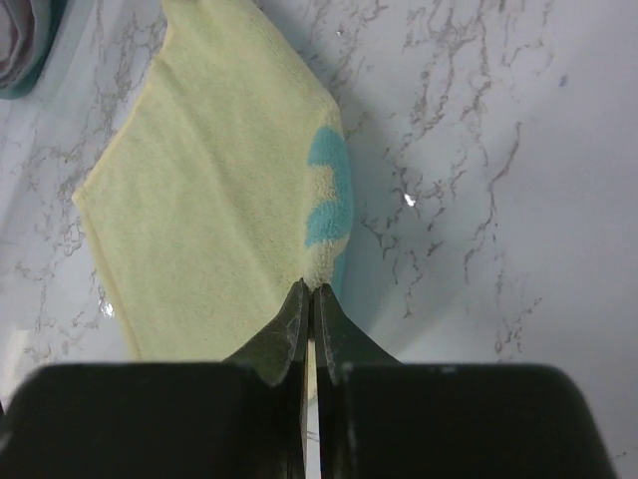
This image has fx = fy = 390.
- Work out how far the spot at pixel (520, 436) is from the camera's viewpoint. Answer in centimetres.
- 3.0 centimetres
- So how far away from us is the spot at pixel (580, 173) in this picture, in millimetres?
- 148 millimetres
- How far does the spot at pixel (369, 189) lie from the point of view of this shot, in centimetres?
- 19.7 centimetres
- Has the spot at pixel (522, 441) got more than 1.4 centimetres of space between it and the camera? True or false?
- True
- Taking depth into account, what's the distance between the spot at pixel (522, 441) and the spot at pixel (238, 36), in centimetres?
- 24.9 centimetres
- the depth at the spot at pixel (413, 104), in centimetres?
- 18.5 centimetres
